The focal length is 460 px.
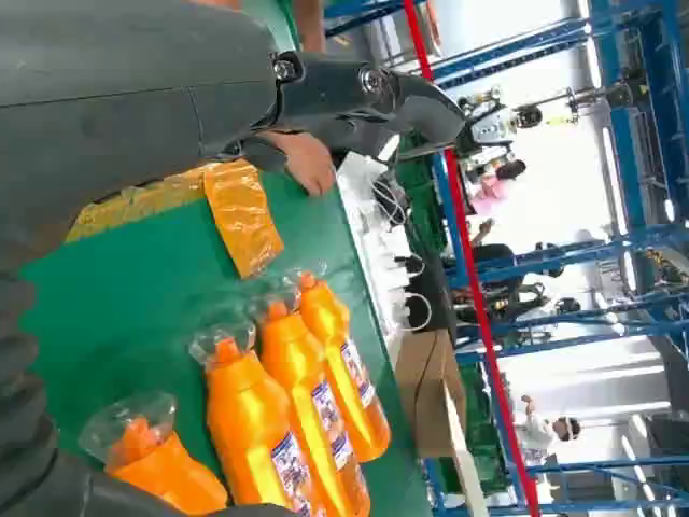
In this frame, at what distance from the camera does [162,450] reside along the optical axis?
0.296 meters

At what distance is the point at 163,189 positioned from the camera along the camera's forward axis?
435 millimetres

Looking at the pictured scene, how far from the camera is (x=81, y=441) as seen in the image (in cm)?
28.7

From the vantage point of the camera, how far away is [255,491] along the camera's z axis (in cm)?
39.1

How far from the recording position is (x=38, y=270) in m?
0.297

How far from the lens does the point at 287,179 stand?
2.379 feet

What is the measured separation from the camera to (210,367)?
40.5cm

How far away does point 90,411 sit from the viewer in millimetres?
305
